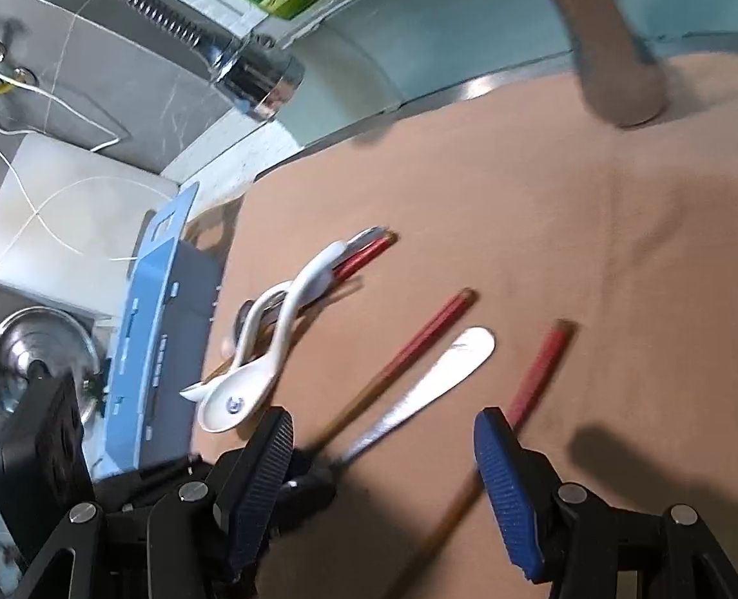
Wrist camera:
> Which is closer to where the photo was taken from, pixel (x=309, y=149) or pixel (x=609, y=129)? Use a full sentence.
Comparing how far pixel (x=309, y=149) and pixel (x=609, y=129) are from the camera, the nearer is pixel (x=609, y=129).
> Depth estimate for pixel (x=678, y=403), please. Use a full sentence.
As far as I can tell, pixel (x=678, y=403) is 4.3 inches from the camera.
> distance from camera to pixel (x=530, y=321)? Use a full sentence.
From where the picture was taken, pixel (x=530, y=321) is about 6.4 inches away.
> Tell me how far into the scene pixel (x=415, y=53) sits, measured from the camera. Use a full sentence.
The estimated depth of pixel (x=415, y=53) from the camera is 10.4 inches.
